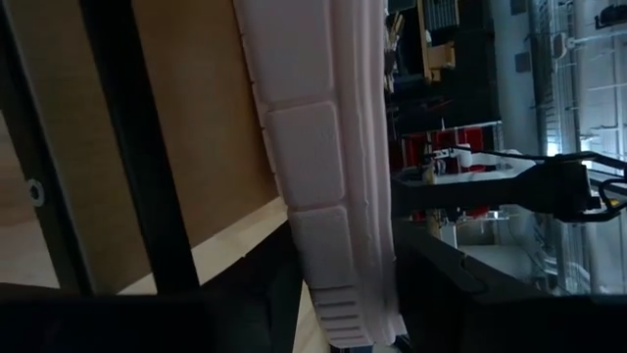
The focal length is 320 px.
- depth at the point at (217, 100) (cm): 15.4
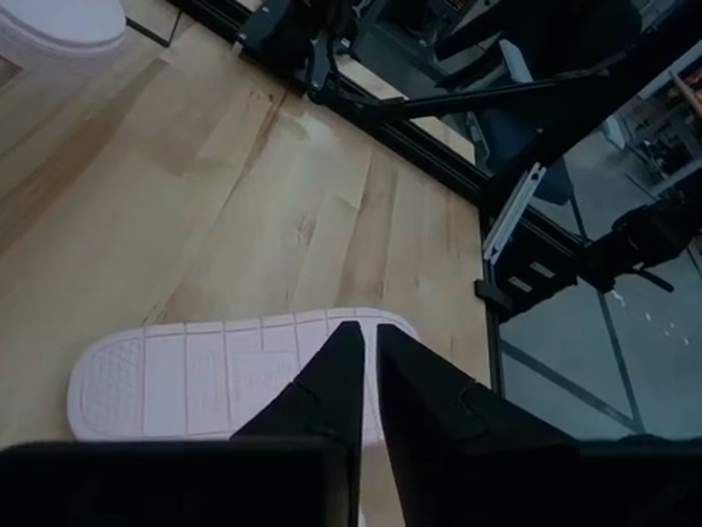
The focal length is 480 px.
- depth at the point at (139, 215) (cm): 38.6
